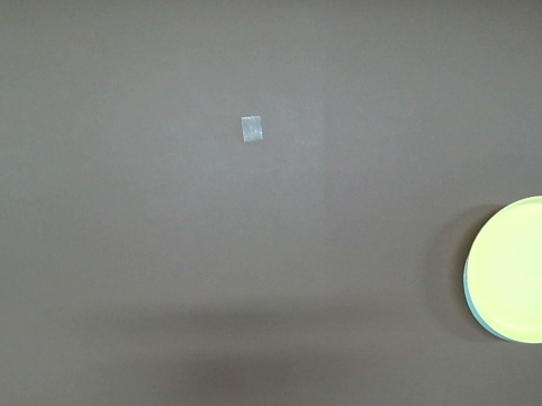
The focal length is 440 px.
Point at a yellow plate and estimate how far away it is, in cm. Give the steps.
Location: (539, 270)
Edges: (539, 197), (539, 342)
Span in the image = 342 − 197 = 145 px
Real span ≈ 18.9 cm
Depth = focal length × real span ÷ span in the image = 440 × 18.9 ÷ 145 = 57.4 cm
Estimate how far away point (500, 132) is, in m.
0.546
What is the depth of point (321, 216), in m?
0.556
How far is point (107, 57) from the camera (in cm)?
52.8
